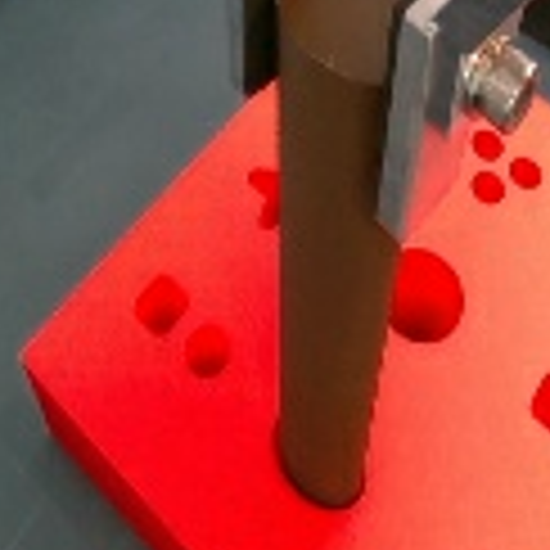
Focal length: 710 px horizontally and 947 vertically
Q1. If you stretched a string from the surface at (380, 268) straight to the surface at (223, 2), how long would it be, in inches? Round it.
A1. Best guess: 12 inches.

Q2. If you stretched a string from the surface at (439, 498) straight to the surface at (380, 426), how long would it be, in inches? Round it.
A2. Best guess: 1 inch.

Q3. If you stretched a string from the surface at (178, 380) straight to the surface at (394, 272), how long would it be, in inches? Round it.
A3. Best guess: 5 inches.

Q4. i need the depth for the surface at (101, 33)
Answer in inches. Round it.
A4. Maybe 17 inches.

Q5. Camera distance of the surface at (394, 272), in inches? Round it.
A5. Approximately 7 inches.

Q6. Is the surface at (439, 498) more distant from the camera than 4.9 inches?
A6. yes

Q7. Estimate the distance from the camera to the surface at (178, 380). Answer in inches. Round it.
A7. Around 11 inches.

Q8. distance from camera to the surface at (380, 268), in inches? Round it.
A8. I'd estimate 7 inches.

